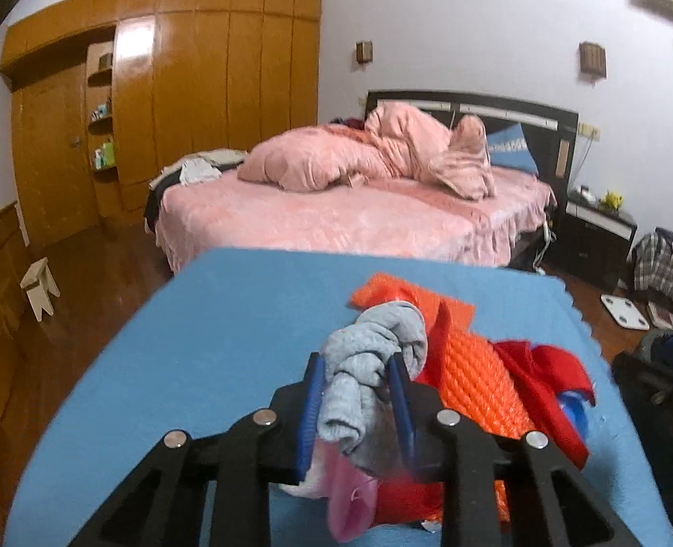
Prompt: How far does pixel (176, 70) lie from the point of view of this shot, in centimeters? Format: JSON
Response: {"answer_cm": 201.0}

Prompt: Relative to the camera, is pixel (187, 384) farther off than pixel (334, 41)? Format: JSON
Response: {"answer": false}

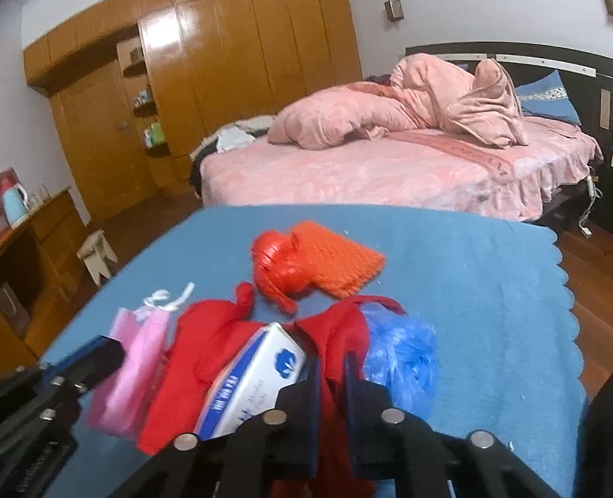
Prompt: How far does pixel (568, 255) lie from the point of view of this shot, in centimeters? Format: JSON
Response: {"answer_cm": 88.9}

Prompt: Relative to the camera, is pixel (493, 65) farther off than pixel (160, 216)? Format: JSON
Response: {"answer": false}

